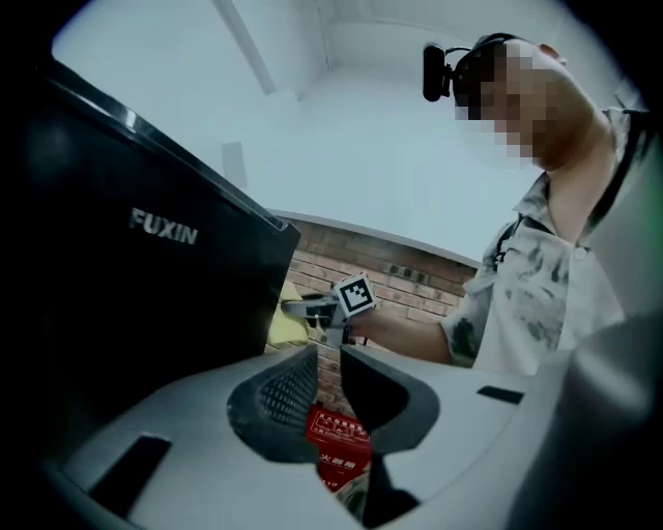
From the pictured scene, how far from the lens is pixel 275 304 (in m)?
0.26

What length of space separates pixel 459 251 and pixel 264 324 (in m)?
0.72

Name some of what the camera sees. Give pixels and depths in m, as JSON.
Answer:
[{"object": "cloth", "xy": [285, 324], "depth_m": 0.308}]

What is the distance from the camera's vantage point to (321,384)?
2.192ft

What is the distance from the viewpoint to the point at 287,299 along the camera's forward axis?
32.6cm

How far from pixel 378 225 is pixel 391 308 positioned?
0.38 m

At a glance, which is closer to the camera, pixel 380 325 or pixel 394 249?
pixel 380 325

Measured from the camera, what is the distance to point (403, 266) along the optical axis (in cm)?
69.4

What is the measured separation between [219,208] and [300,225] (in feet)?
2.35

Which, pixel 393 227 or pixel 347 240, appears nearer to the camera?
pixel 393 227

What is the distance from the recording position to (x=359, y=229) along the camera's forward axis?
641 mm

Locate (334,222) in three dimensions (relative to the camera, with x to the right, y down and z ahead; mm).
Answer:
(11, -192, 654)

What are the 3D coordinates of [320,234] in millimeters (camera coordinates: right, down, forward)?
(-56, -165, 788)

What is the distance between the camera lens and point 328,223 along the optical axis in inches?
26.74

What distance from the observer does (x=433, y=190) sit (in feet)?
1.88

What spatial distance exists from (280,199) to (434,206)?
0.68 m

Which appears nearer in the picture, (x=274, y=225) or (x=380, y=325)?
(x=274, y=225)

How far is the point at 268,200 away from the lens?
68.2 cm
